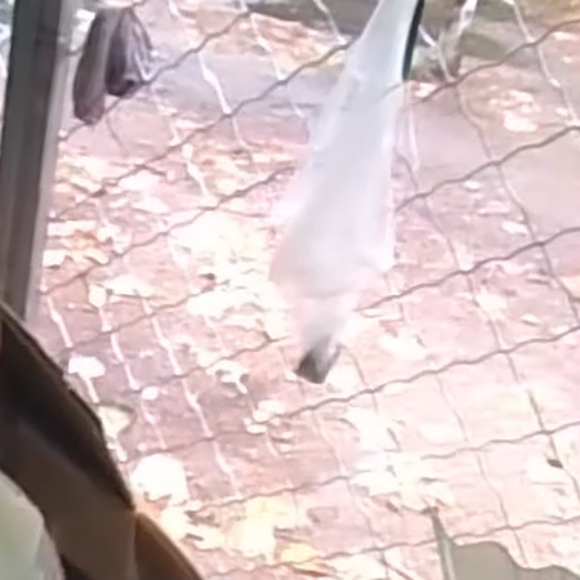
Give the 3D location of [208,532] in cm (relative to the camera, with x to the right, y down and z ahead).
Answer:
(-17.6, 52.7, 205.1)

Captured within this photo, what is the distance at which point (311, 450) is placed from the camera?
2321 millimetres

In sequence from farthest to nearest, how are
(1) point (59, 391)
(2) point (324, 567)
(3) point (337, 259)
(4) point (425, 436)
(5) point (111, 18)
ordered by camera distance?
(4) point (425, 436), (2) point (324, 567), (5) point (111, 18), (3) point (337, 259), (1) point (59, 391)

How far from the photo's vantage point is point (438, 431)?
247.1cm

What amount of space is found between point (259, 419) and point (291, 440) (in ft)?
0.336

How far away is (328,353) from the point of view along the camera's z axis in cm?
144.9

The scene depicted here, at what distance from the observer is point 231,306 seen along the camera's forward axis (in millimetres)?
2794

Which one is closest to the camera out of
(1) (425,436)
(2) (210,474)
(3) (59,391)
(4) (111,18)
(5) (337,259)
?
(3) (59,391)

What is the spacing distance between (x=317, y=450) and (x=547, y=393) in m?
0.772

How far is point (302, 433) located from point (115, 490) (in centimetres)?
113.2

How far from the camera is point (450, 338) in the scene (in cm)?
291.1

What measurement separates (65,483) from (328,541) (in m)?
0.933

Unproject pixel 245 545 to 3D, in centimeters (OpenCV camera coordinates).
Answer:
(-9.5, 55.1, 203.6)

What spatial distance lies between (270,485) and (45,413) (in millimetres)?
1056

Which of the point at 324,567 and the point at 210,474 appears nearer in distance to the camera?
the point at 324,567

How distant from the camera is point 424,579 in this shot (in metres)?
1.970

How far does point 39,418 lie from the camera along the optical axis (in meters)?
1.224

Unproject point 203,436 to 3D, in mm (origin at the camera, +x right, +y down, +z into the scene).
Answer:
(-212, 358, 2309)

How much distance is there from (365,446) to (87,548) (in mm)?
1253

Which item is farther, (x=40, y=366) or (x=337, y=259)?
(x=337, y=259)

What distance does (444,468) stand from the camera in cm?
220.7

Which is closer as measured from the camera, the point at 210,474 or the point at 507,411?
the point at 210,474

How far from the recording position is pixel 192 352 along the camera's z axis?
8.755 ft
